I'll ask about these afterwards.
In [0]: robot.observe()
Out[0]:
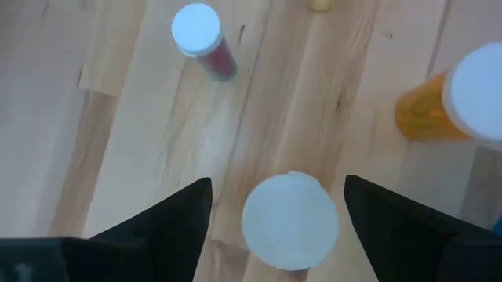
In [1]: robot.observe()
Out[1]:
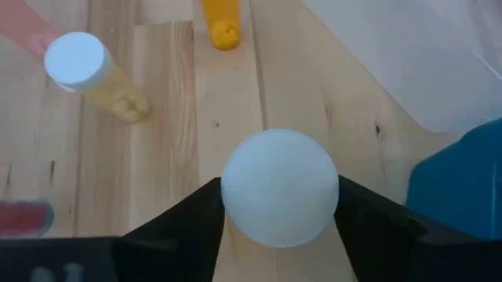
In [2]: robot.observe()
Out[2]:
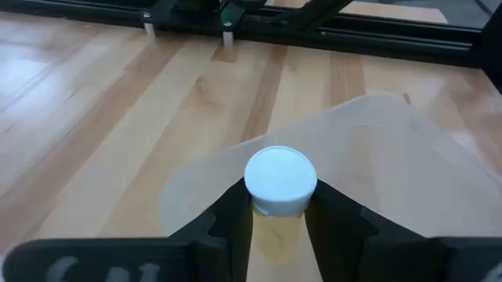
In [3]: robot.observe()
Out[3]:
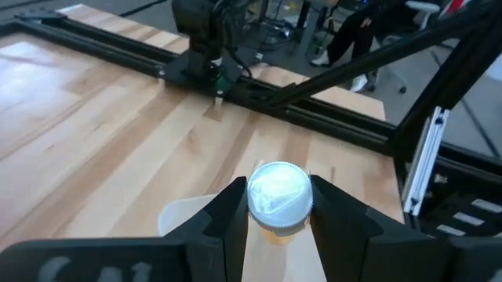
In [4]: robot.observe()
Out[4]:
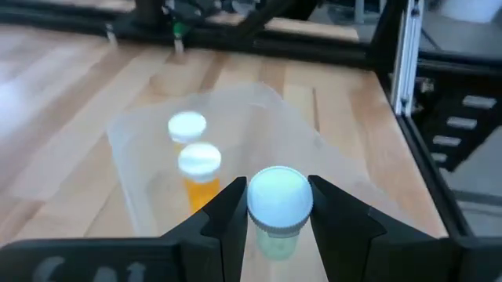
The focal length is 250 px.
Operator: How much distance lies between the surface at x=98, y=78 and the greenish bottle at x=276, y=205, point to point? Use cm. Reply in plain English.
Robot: Just about 33.0 cm.
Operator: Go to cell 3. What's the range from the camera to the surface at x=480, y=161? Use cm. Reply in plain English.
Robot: 42.9 cm, roughly.
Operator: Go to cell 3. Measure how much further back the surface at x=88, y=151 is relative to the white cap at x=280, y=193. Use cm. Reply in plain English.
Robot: 21.7 cm more distance.
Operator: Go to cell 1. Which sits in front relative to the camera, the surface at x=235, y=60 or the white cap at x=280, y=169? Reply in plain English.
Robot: the white cap at x=280, y=169
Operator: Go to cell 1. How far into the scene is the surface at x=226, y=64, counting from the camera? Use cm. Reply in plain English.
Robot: I'd say 18.1 cm.
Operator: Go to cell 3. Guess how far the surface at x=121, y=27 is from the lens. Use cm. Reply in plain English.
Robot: Estimated at 57.3 cm.
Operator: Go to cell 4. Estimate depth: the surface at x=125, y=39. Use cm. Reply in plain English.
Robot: Maybe 39.9 cm.
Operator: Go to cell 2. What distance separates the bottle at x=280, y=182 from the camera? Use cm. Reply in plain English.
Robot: Close to 9.1 cm.
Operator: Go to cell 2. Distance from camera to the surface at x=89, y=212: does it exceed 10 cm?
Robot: Yes
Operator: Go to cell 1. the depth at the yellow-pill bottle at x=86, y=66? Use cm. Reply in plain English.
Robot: Somewhere near 11.1 cm.
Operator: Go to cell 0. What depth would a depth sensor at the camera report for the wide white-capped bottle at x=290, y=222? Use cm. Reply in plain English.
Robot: Roughly 11.9 cm.
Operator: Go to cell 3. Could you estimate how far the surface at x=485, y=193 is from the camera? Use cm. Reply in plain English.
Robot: I'd say 40.8 cm.
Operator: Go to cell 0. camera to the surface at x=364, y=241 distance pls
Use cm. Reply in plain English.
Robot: Roughly 9.0 cm.
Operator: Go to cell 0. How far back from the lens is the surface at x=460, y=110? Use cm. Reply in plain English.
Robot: Approximately 11.3 cm.
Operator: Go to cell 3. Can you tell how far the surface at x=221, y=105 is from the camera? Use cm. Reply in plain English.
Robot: The depth is 43.7 cm.
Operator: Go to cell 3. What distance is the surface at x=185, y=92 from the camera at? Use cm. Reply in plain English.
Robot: It's 44.3 cm away.
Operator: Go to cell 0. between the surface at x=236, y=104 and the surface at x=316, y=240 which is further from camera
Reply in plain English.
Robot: The surface at x=236, y=104 is further.
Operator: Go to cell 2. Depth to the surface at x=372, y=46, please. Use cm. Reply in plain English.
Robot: 31.1 cm.
